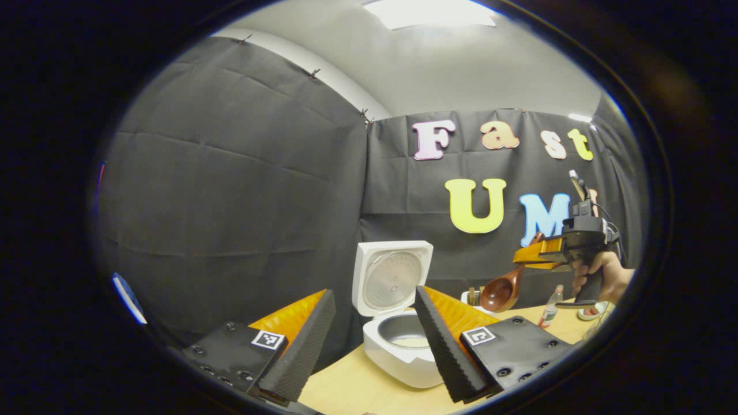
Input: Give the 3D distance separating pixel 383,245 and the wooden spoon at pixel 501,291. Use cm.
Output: 32
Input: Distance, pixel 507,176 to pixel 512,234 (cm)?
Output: 36
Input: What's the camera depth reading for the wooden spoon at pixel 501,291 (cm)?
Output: 29
